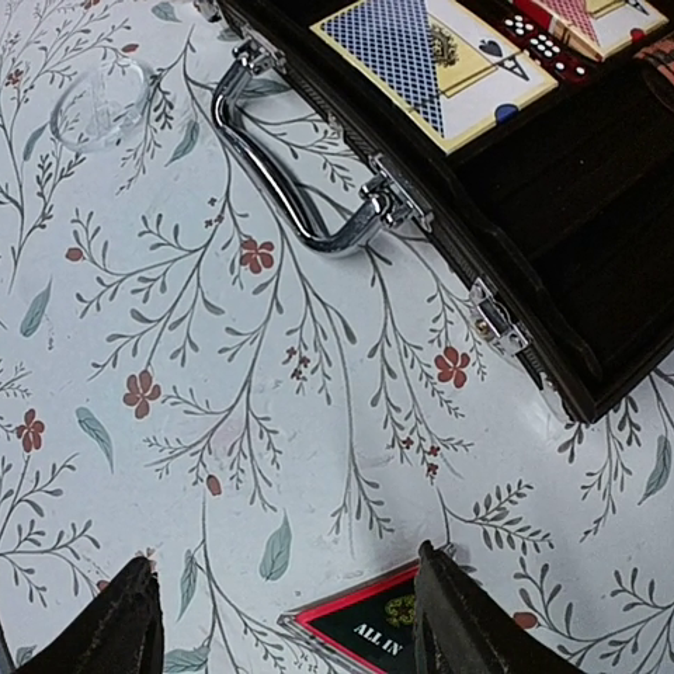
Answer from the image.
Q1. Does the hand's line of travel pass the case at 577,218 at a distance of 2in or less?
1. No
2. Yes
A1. 1.

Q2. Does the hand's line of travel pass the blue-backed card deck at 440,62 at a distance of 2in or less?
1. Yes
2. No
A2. 2.

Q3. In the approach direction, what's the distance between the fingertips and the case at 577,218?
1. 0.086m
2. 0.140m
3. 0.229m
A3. 1.

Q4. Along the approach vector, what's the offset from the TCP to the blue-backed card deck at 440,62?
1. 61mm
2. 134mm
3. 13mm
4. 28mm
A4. 2.

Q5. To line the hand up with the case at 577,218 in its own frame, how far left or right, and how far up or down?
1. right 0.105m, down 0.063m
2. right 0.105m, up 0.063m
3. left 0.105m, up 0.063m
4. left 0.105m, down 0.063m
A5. 2.

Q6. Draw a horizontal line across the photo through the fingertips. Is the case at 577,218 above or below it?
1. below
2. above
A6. 2.

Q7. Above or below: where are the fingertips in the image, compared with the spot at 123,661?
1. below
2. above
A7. 2.

